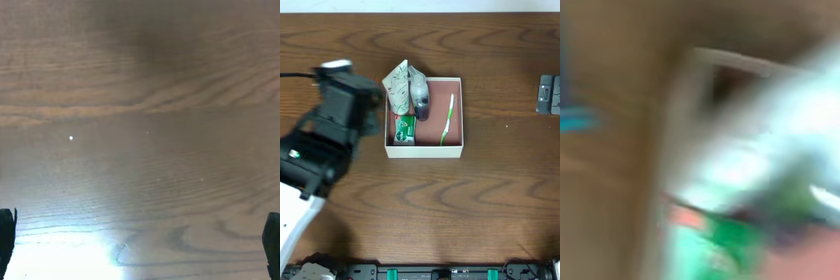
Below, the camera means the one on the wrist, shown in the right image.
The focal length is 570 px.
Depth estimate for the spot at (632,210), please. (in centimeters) 38.5 cm
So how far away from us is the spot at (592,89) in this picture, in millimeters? 402 mm
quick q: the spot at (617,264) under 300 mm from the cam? No
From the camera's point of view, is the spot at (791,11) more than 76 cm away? No
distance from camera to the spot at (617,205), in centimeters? 38.3 cm
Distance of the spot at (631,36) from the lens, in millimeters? 423 mm
